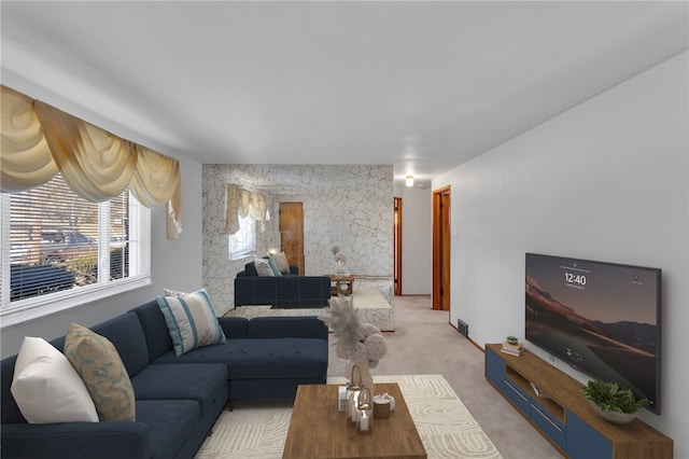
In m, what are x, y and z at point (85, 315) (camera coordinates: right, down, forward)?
(-2.20, 0.73, 3.02)

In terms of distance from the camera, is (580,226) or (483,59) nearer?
(483,59)

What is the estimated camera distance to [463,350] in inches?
181

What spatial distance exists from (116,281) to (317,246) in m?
2.72

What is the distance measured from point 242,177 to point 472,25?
440cm

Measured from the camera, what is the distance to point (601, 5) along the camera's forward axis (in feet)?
5.14

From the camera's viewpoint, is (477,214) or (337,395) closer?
(337,395)

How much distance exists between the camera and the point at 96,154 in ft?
9.19

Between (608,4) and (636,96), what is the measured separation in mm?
1031

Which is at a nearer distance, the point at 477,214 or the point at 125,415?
the point at 125,415

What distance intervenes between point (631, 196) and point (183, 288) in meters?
4.90

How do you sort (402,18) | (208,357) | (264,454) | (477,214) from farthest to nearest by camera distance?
(477,214) > (208,357) > (264,454) > (402,18)

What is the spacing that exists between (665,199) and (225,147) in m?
4.07

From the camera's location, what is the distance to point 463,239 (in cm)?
536

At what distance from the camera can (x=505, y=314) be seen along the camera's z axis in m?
3.98

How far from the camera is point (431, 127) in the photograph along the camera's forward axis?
11.2 ft

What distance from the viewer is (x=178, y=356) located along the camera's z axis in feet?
9.80

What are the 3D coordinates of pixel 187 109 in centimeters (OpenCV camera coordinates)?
(-129, -99, 293)

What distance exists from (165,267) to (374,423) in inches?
134

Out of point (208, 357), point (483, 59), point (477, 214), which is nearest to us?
point (483, 59)

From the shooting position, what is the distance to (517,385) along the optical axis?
302 centimetres

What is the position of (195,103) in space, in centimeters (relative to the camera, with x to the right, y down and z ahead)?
(-117, -98, 279)

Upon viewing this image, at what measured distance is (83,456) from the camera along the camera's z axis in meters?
1.63
